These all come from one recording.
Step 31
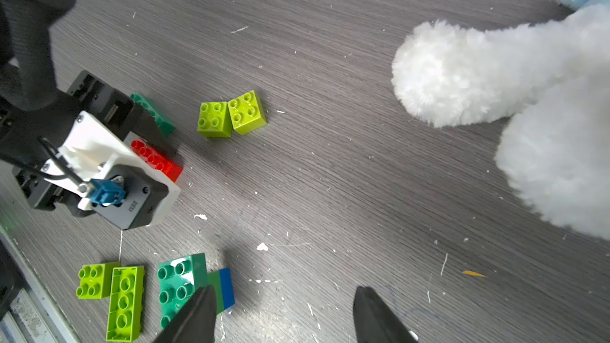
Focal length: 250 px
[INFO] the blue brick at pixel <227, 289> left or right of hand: left
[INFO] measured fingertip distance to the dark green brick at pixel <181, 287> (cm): 13.1
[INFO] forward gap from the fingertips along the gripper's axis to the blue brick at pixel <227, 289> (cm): 9.2
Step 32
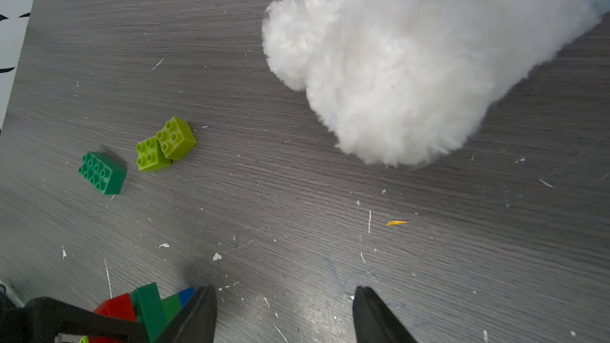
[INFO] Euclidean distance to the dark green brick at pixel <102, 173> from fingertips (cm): 32.9
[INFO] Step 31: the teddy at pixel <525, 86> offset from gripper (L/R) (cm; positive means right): +14.4
